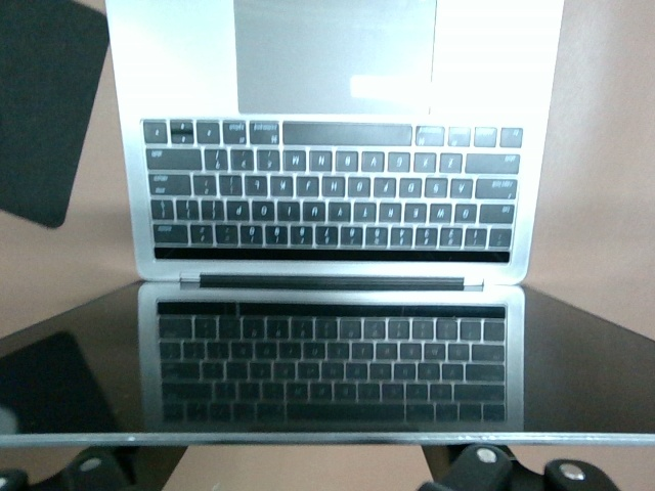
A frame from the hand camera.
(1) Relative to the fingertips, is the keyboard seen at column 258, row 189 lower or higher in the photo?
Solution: Higher.
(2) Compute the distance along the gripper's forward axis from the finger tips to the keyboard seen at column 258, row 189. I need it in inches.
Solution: 5.3
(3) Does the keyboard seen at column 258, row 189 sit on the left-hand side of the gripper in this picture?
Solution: Yes.
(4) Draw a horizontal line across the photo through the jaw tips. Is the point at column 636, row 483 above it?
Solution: No.
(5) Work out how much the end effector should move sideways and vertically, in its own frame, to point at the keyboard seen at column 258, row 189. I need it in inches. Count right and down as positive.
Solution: (-1.7, -3.7)
